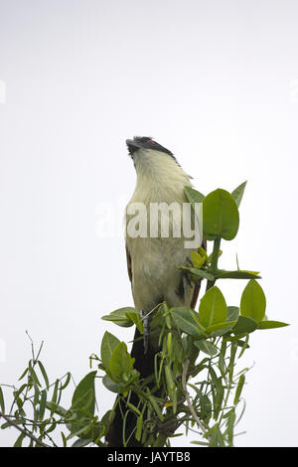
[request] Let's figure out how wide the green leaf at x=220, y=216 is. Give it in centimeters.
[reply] approx. 3.6 cm
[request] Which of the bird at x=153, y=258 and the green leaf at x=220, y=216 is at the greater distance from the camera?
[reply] the bird
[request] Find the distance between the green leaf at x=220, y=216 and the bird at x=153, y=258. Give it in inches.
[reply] approx. 7.9 in
